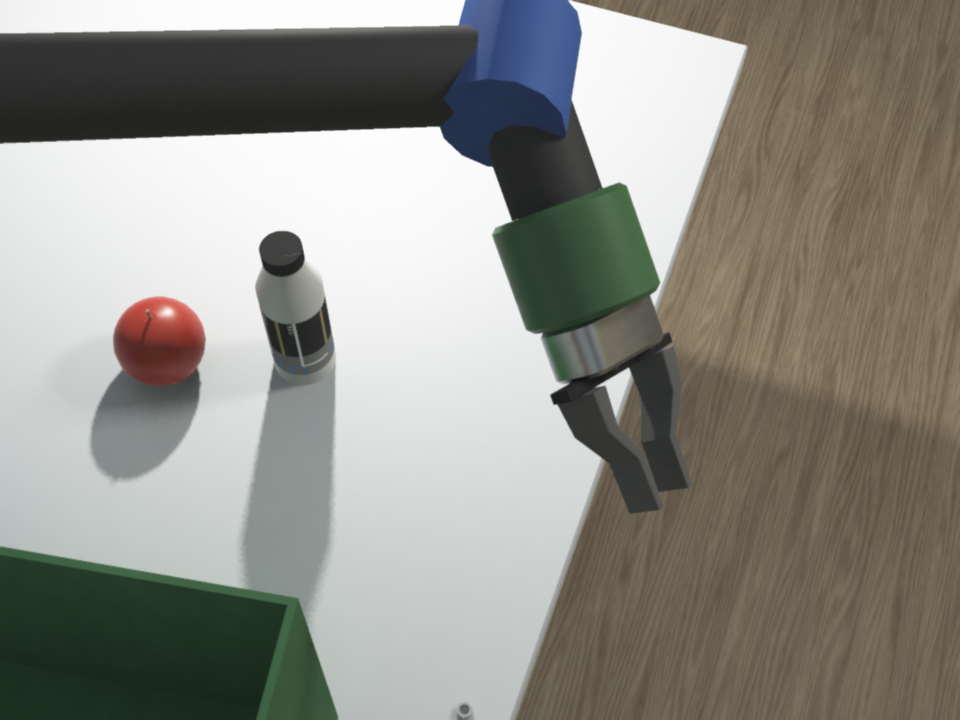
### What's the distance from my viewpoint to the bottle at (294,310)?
~87 centimetres

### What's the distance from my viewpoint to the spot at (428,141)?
~109 centimetres

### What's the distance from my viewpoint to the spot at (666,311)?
~179 centimetres

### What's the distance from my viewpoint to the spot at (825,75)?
~203 centimetres

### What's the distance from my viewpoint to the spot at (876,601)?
~156 centimetres

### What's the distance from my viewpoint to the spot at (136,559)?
~88 centimetres

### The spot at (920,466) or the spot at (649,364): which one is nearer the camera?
the spot at (649,364)

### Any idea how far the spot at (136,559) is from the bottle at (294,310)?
~21 centimetres

